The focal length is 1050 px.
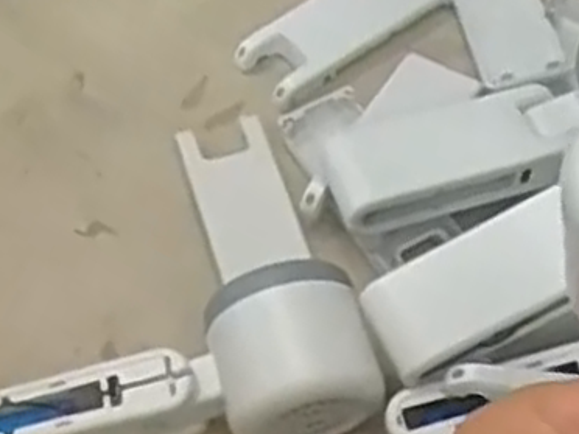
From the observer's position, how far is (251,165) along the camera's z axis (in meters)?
0.460

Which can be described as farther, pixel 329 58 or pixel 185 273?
pixel 329 58

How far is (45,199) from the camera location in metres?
0.466

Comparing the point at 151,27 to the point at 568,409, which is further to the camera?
the point at 151,27

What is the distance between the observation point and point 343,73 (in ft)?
1.616

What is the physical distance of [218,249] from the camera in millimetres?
438

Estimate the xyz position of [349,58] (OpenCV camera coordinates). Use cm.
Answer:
(2.8, -7.4, 49.5)

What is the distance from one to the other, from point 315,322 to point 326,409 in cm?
3.2

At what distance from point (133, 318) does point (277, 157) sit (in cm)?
9.3

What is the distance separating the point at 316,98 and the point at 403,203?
8.8cm

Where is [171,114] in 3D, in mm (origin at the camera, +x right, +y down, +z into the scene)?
(-54, -47, 487)

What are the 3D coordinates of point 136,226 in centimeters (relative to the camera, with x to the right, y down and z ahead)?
(-6.6, 0.4, 45.8)

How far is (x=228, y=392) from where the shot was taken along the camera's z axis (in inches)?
14.67

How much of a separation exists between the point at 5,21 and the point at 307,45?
146 mm

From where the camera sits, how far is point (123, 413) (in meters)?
0.373

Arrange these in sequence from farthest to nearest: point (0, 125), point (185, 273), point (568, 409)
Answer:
point (0, 125) > point (185, 273) > point (568, 409)

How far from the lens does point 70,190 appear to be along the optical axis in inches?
18.41

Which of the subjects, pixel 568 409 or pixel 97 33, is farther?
pixel 97 33

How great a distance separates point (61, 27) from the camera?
51.4cm

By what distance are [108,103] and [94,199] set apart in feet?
0.170

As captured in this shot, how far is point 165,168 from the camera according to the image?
467 millimetres

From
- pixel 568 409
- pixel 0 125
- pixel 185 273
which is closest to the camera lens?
pixel 568 409

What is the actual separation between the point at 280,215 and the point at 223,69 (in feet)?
0.311
